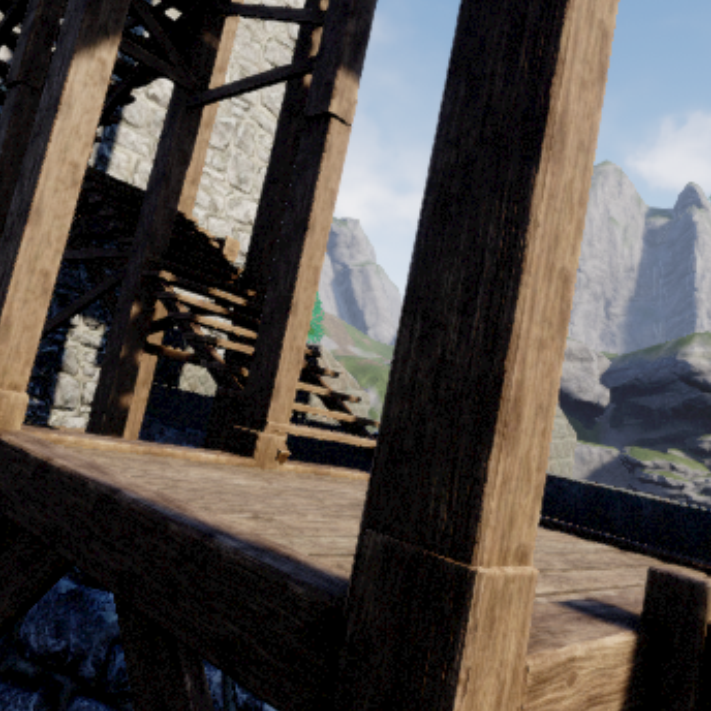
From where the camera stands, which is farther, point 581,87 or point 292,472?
point 292,472

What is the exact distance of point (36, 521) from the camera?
2.77m

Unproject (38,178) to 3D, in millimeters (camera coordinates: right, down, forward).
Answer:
(-1778, -987, 3492)

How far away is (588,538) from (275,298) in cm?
291

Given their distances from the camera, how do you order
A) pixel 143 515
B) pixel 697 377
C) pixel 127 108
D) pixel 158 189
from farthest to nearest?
pixel 697 377 → pixel 127 108 → pixel 158 189 → pixel 143 515

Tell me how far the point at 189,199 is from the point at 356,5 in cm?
506

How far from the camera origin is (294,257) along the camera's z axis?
5114 millimetres

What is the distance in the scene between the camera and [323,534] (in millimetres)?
2833

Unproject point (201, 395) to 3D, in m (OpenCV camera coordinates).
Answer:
(-2.34, 0.59, 9.80)

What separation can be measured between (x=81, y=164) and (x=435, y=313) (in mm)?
2888

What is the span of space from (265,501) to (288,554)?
4.41 feet

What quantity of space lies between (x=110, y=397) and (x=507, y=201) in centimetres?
570

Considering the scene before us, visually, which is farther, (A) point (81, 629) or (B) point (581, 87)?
(A) point (81, 629)

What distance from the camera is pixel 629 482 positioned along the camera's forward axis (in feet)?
264

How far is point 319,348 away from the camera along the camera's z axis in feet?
29.0

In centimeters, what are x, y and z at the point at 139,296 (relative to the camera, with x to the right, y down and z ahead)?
(-223, -61, 658)

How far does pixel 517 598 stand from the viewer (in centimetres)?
155

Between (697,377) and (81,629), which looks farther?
(697,377)

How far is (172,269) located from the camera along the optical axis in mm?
6898

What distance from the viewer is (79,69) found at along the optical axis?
3586 millimetres

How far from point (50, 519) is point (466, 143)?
221 cm

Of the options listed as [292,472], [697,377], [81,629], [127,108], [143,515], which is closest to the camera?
[143,515]

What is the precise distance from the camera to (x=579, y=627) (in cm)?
202
